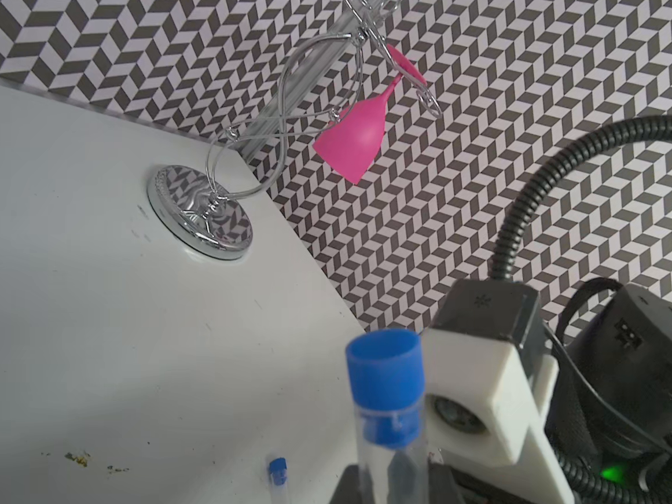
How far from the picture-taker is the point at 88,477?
28.1cm

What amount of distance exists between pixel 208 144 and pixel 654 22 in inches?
29.19

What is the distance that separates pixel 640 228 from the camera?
22.58 inches

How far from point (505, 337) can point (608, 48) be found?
27.14 inches

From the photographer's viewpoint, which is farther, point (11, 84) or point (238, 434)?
point (11, 84)

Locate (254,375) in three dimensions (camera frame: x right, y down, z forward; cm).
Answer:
(-8.8, 13.2, 45.0)

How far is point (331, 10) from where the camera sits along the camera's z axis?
716 millimetres

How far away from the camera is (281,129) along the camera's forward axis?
0.50m

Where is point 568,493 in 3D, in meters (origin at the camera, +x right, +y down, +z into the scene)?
(0.083, 0.081, 0.131)

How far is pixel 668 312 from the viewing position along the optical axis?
0.18 meters

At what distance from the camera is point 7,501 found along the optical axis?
9.68 inches

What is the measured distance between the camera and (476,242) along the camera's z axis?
0.68m

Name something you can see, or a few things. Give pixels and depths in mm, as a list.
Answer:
- blue-capped test tube (389, 441): 70 mm

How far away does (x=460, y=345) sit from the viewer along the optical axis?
0.11 metres

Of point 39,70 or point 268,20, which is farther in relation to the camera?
point 268,20

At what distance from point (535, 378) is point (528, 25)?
693 mm

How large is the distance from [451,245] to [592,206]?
23.7cm

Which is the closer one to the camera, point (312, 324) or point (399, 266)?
point (312, 324)
